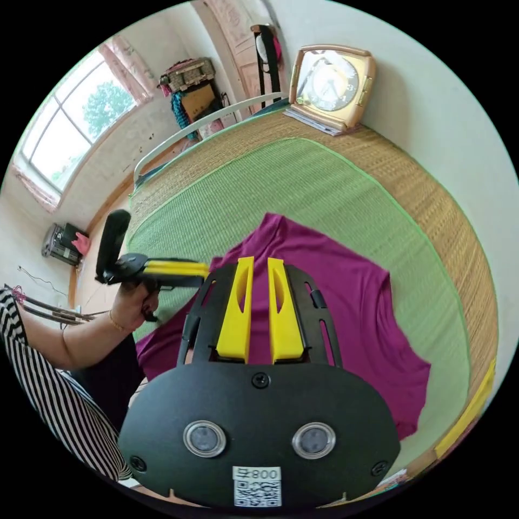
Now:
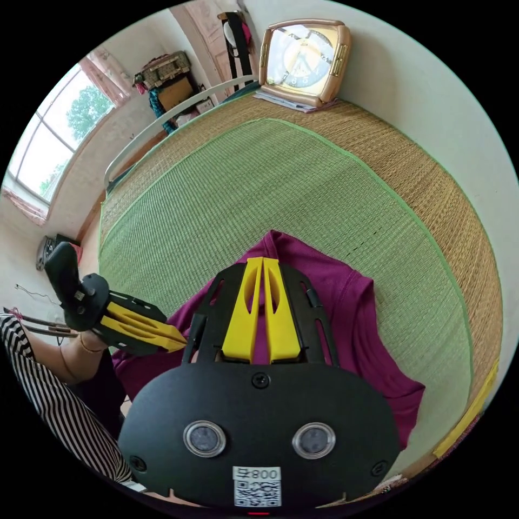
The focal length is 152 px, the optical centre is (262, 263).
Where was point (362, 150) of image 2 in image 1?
[379, 173]
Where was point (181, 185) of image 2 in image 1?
[227, 187]
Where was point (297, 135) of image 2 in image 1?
[328, 157]
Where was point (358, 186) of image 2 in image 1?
[377, 204]
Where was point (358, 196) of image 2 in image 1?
[376, 211]
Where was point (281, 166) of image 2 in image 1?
[318, 183]
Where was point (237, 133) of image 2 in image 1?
[275, 148]
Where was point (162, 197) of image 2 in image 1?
[207, 196]
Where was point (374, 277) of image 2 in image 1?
[389, 271]
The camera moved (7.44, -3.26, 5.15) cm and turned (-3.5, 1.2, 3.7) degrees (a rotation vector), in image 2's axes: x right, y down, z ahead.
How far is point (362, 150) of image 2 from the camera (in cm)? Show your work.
Match in image 1: (379, 173)
Lens distortion: too large to triangulate
Estimated depth ≈ 22.1 cm
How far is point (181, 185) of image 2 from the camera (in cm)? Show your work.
Match in image 1: (227, 187)
Lens distortion: too large to triangulate
Estimated depth ≈ 29.5 cm
